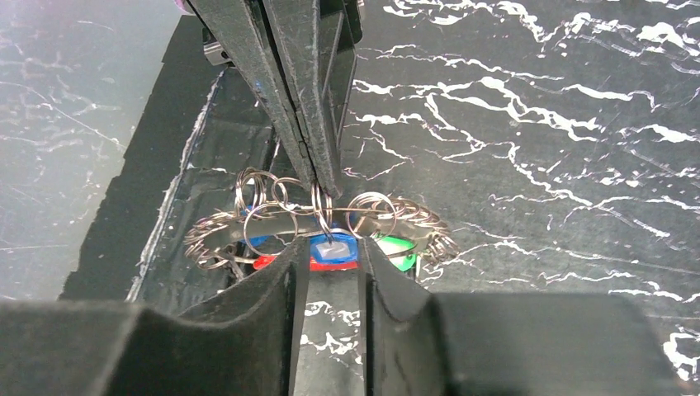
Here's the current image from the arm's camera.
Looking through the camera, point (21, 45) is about 35 centimeters away.
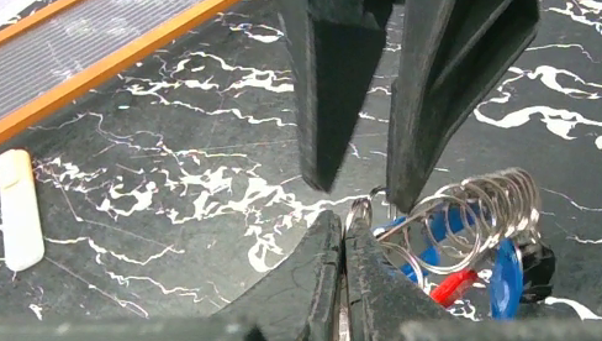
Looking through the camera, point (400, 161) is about 15 centimeters away.
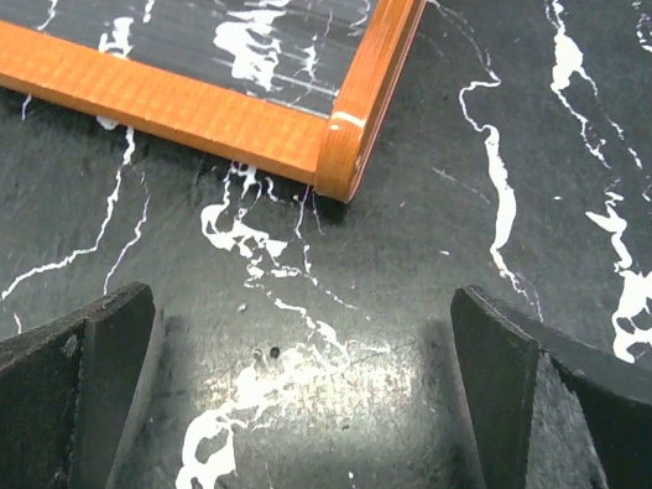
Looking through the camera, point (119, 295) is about 13 centimeters away.
